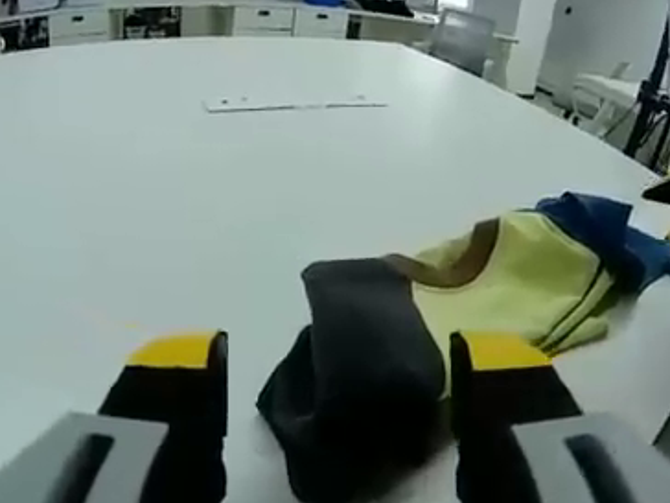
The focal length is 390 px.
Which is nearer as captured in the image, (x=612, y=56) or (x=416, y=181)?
(x=416, y=181)

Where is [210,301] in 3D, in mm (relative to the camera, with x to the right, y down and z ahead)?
(-79, 34, 241)

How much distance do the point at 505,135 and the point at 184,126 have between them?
0.49 m

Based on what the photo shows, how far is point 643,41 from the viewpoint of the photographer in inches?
120.16

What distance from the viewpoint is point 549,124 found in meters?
0.68

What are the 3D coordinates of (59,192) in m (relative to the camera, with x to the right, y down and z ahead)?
(-0.256, -0.041, 0.294)

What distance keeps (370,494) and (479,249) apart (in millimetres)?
181

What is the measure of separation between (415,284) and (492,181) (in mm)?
268

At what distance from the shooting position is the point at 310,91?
2.004ft

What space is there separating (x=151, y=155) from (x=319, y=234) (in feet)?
0.68

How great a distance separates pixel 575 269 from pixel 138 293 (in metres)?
0.31

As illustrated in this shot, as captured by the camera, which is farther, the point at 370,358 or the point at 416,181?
the point at 416,181

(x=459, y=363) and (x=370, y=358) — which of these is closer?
(x=459, y=363)

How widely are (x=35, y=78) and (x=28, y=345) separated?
64.6cm

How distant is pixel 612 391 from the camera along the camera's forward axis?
208 millimetres

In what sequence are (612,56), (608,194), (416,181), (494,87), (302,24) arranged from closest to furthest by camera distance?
(416,181) → (608,194) → (494,87) → (302,24) → (612,56)

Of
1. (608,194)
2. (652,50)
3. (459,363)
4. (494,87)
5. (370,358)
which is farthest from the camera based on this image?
(652,50)

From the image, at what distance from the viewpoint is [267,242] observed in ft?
0.97

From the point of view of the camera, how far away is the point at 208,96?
531mm

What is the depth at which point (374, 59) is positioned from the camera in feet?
2.96

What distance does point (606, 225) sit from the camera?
0.840 ft

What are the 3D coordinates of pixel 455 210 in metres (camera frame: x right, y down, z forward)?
(0.119, -0.037, 0.369)

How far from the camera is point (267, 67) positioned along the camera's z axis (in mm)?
700
